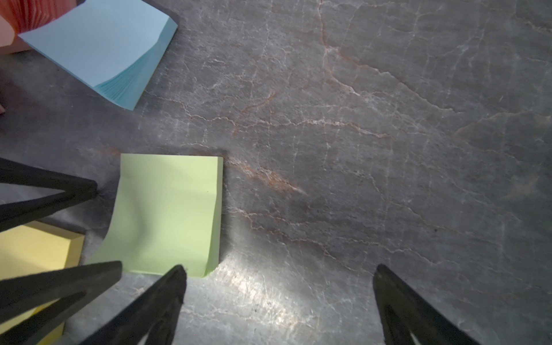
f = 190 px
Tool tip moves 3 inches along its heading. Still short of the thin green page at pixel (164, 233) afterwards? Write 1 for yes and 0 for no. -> 0
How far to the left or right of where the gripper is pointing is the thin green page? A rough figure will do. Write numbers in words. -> three inches left
